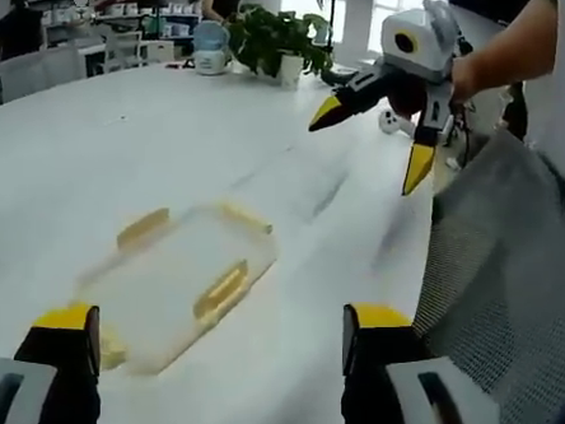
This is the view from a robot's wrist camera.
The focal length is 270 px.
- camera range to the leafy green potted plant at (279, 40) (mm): 726
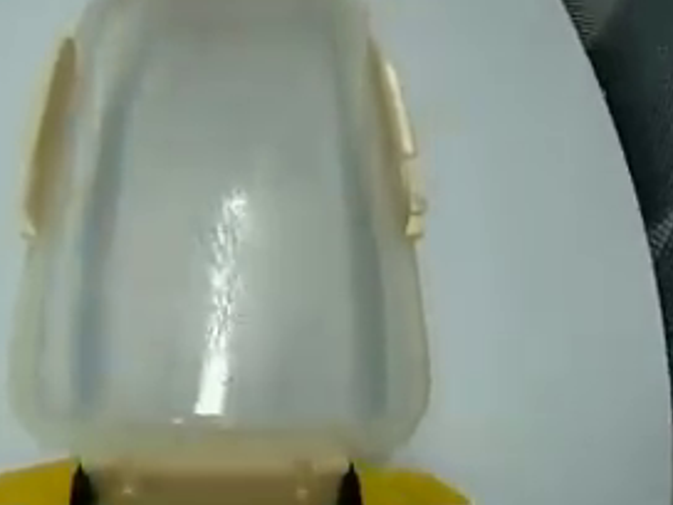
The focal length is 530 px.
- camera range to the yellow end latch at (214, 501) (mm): 111
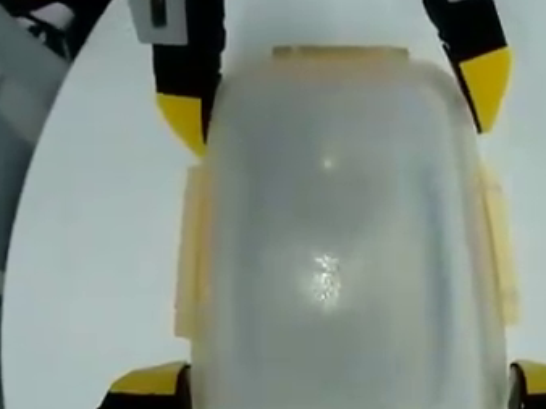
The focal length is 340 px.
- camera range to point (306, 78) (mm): 146
